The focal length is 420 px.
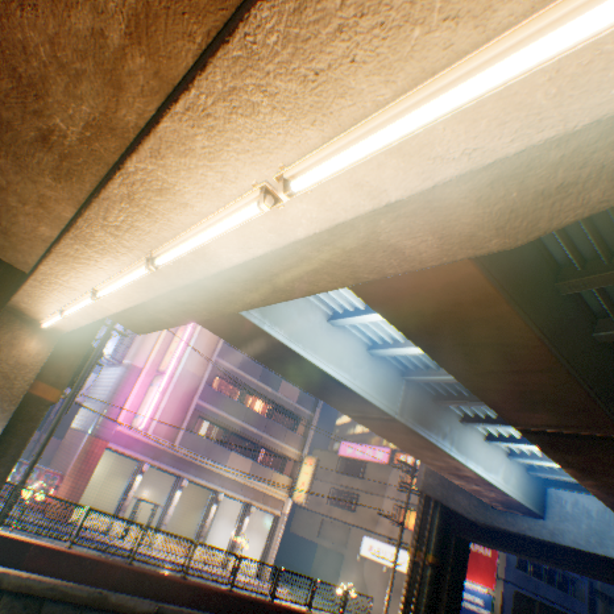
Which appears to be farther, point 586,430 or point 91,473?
point 91,473

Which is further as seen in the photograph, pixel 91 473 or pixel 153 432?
pixel 153 432

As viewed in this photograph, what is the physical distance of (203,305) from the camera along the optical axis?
7554 mm

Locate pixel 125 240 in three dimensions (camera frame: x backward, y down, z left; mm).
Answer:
(-4862, -795, 2172)

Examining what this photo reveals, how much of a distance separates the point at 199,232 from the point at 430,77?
2.62 m

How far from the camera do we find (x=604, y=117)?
7.13ft

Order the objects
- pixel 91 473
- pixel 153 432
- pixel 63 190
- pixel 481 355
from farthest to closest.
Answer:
pixel 153 432
pixel 91 473
pixel 481 355
pixel 63 190

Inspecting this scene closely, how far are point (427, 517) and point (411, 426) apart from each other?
11.3m

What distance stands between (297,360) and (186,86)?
8938 millimetres

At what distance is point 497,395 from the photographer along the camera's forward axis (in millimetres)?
9114

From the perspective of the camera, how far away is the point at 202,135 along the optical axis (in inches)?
119

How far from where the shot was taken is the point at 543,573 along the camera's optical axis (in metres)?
36.7

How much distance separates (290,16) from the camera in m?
2.14

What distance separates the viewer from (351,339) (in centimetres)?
1202

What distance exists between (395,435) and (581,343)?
25.5ft

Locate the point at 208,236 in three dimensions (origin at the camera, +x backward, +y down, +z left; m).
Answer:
(-3.96, -0.67, 0.95)

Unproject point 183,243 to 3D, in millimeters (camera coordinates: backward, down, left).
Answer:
(-4449, -690, 1340)

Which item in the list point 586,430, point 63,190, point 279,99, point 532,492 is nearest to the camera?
point 279,99

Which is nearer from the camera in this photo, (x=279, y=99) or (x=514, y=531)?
(x=279, y=99)

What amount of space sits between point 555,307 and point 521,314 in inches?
53.8

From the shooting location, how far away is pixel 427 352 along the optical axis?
835 cm

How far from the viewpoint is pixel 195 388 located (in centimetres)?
2756

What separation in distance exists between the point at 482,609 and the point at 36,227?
36214 millimetres
